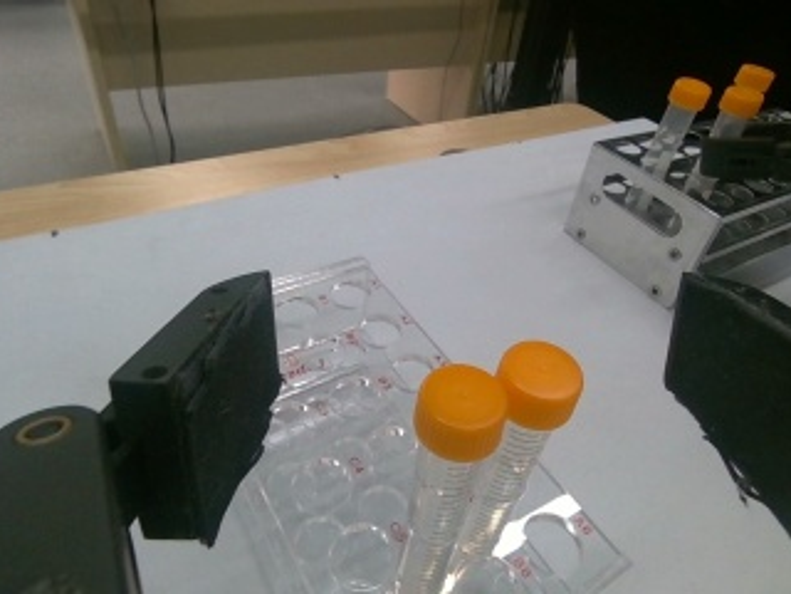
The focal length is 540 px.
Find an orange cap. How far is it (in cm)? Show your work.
Position in the image: (540, 370)
Endpoints: (540, 342), (540, 429)
Apparent span = 429 - 342 = 87 px
Actual span ≈ 2.2 cm
Depth = focal length × actual span / apparent span = 540 × 2.2 / 87 = 13.7 cm
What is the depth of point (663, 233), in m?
0.341
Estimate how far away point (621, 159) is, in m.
0.354
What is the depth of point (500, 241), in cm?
39.2
